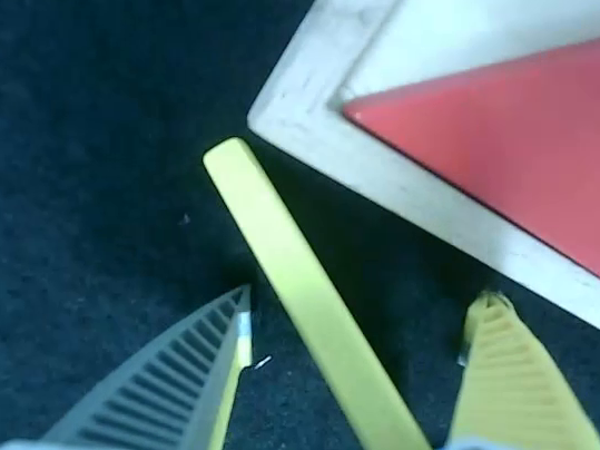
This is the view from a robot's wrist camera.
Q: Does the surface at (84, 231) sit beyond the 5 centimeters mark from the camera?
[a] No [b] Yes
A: b
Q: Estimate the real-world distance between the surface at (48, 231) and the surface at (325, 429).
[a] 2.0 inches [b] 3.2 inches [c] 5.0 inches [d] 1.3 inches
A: b
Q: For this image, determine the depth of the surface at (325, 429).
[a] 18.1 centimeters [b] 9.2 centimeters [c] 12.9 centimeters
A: c
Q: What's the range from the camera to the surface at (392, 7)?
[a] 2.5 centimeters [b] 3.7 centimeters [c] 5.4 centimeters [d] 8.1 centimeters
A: d
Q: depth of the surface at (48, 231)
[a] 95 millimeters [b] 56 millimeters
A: a
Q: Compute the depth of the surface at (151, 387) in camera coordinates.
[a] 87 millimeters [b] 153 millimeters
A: a
